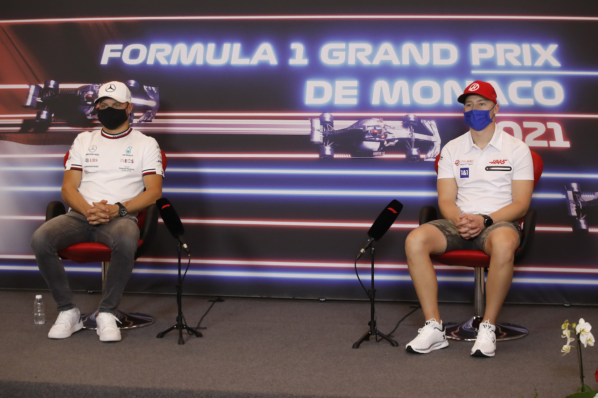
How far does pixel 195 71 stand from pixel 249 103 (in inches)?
19.6

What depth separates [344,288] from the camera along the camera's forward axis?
3.82 meters

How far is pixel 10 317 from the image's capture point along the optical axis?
3.26 metres

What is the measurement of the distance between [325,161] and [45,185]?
2230 mm

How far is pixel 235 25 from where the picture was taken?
3.93 m

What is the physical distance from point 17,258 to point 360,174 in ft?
9.19

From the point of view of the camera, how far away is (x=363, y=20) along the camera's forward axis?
12.5 feet

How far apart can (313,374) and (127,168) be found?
1728 millimetres

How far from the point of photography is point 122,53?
400 centimetres

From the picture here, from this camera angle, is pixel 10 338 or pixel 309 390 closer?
pixel 309 390

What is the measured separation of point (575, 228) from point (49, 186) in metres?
3.99

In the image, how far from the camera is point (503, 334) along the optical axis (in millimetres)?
2873

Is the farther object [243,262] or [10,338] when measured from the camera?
[243,262]

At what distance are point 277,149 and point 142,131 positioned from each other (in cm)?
106

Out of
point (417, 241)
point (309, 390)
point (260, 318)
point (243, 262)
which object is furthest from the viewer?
point (243, 262)

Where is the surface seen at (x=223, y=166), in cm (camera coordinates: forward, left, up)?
(391, 58, 25)

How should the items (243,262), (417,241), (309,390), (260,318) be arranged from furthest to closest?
1. (243,262)
2. (260,318)
3. (417,241)
4. (309,390)

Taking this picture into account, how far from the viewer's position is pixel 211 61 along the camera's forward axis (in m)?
3.94

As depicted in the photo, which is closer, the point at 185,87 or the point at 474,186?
the point at 474,186

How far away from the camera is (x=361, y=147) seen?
380 centimetres

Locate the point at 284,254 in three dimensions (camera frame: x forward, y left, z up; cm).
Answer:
(388, 11, -43)

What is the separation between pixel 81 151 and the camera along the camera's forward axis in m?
3.21

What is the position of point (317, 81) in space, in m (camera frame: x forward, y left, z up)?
(3.86, -0.14, 0.89)
